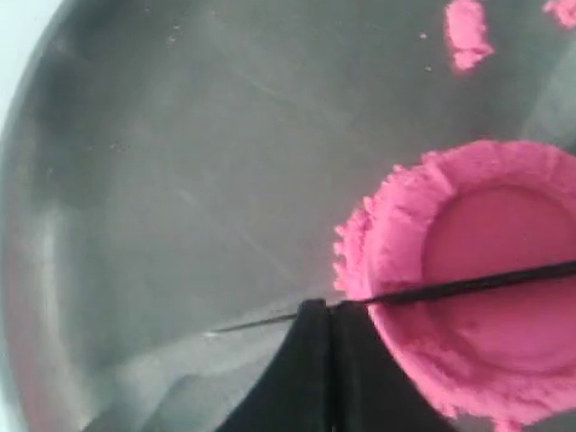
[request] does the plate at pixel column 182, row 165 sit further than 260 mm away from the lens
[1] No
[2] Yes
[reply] 1
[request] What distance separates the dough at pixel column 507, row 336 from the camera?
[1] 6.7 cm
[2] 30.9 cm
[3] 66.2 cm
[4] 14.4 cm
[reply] 4
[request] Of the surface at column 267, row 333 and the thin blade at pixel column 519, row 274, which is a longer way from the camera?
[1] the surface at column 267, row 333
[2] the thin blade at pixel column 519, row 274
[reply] 1
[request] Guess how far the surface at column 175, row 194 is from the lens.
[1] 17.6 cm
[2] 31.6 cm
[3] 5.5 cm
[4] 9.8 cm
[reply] 1
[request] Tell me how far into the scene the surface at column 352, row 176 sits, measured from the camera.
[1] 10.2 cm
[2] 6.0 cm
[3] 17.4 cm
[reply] 3
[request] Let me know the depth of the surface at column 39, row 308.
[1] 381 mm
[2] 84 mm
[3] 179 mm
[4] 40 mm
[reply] 3
